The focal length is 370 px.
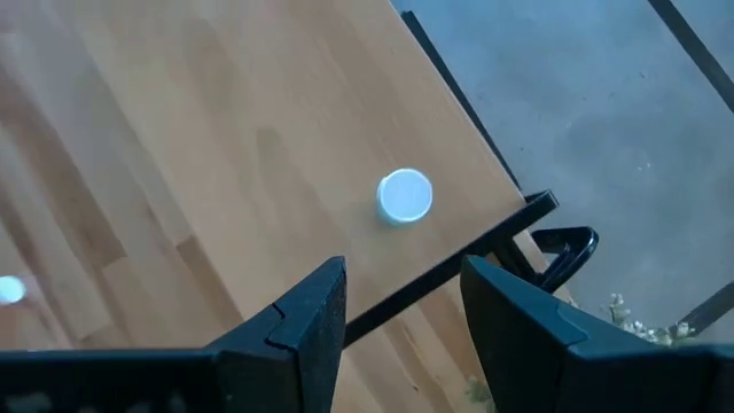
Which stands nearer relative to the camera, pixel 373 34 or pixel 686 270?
pixel 373 34

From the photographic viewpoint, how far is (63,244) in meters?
0.373

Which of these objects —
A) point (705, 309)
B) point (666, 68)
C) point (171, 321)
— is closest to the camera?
point (171, 321)

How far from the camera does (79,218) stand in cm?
37.7

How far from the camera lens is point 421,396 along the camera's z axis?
0.373m

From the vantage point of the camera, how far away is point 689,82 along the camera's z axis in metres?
1.326

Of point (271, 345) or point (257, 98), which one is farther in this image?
point (257, 98)

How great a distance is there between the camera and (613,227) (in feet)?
4.104

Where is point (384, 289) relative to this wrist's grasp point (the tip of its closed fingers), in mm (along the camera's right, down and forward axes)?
(-4, 35, 132)

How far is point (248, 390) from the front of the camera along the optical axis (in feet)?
0.135

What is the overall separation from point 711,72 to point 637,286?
0.829 meters

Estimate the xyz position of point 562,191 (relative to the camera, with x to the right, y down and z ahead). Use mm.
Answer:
(633, -52, 1252)

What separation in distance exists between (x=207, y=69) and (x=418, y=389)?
1.123ft

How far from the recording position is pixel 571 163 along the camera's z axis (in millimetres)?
1265

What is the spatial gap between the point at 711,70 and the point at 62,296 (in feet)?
6.235

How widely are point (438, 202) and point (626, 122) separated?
137.4cm

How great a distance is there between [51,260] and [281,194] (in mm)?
301

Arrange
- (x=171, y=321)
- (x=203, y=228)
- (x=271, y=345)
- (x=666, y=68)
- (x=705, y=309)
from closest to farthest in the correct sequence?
(x=271, y=345)
(x=203, y=228)
(x=171, y=321)
(x=705, y=309)
(x=666, y=68)

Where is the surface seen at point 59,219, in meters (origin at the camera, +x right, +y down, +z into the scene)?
(-0.323, 0.013, 0.376)

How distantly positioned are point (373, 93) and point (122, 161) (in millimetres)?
297

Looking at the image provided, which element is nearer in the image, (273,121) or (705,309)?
(273,121)

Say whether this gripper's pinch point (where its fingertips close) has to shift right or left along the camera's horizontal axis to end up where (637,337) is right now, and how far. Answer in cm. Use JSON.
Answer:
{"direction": "right", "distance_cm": 3.3}

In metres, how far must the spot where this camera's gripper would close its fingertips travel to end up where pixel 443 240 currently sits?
0.140

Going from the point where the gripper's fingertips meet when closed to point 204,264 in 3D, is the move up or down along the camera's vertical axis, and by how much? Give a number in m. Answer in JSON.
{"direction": "down", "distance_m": 0.040}

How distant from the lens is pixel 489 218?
9.77 inches

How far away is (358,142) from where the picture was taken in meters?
0.249

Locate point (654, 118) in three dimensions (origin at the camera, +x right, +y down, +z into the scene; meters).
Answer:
(0.986, -0.310, 1.302)
